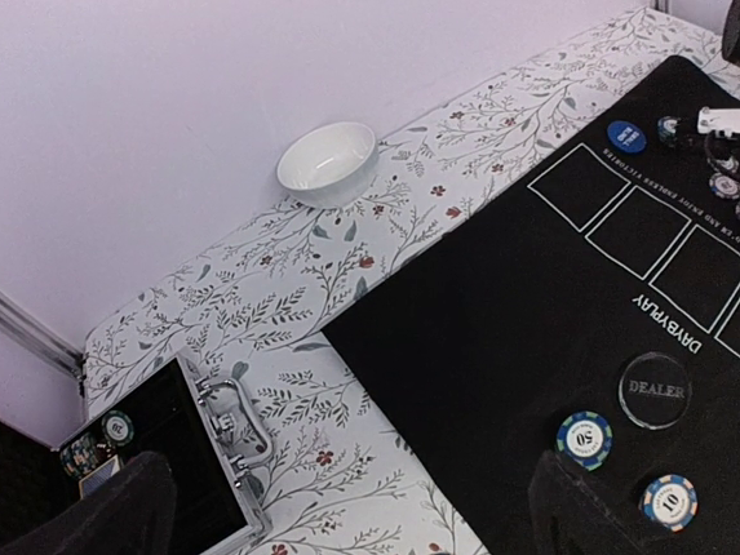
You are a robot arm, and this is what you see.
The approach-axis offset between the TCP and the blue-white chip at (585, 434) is 120 millimetres.
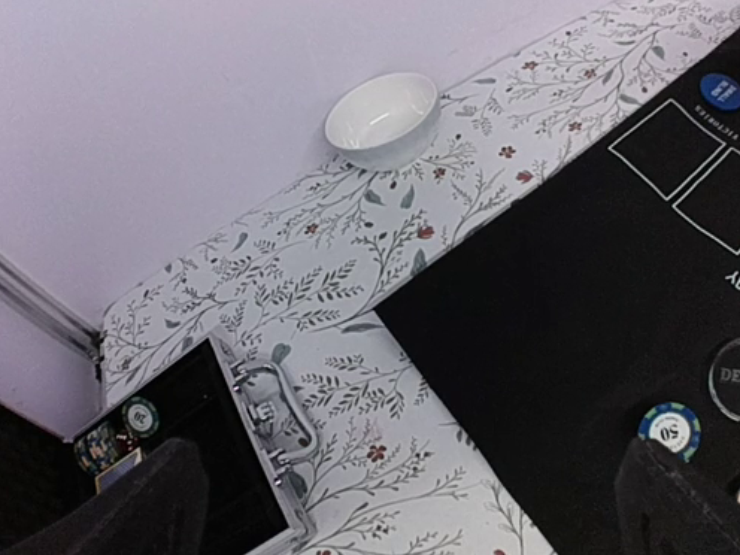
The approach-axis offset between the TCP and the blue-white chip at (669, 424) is 126 millimetres.
